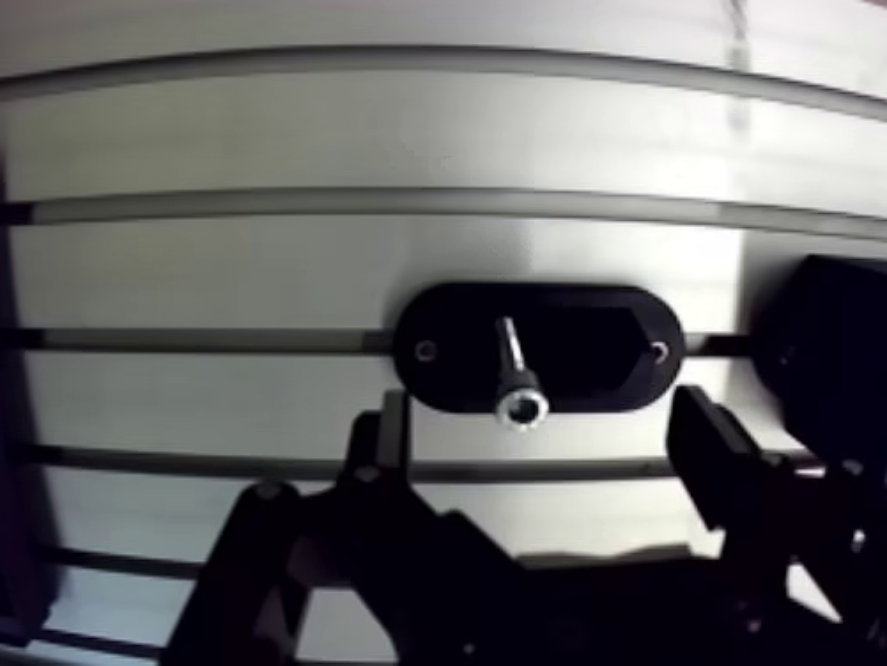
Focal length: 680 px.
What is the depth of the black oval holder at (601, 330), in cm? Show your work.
Real size ≈ 10.4 cm
Opposite edges: (392, 348), (684, 348)
Apparent size = 684 - 392 = 292 px
Depth = focal length · real size / apparent size = 680 · 10.4 / 292 = 24.2 cm
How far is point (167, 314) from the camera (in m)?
0.24
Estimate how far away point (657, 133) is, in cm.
22.3
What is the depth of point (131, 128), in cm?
22.0
